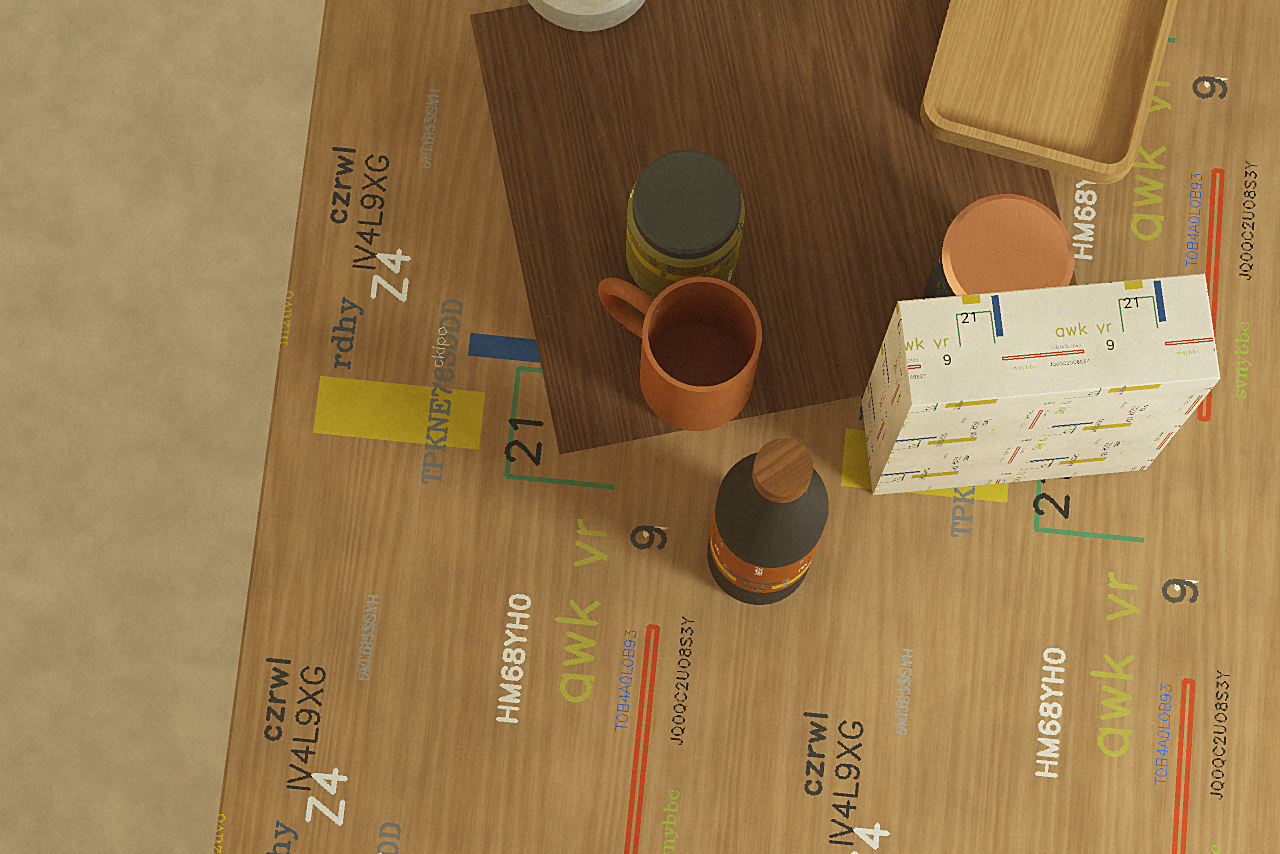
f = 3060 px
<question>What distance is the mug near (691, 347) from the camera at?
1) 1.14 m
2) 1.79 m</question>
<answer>2</answer>
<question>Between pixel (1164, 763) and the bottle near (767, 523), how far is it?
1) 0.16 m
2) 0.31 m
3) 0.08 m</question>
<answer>2</answer>
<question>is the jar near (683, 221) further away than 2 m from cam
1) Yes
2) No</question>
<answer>2</answer>
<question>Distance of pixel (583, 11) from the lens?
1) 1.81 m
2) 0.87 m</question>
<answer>1</answer>
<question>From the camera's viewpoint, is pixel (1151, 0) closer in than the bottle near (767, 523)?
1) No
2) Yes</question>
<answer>1</answer>
